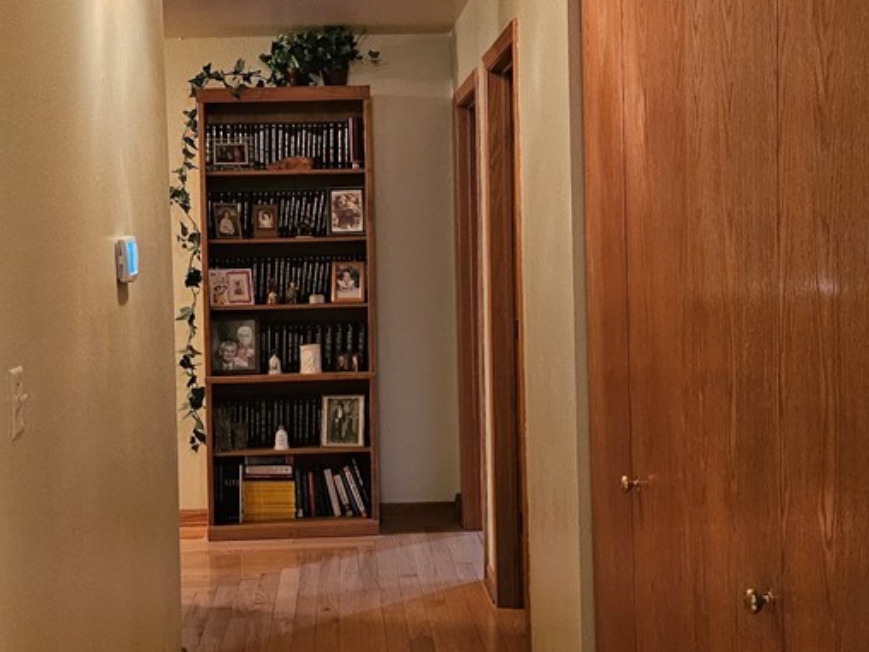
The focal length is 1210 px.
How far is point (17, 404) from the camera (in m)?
2.04
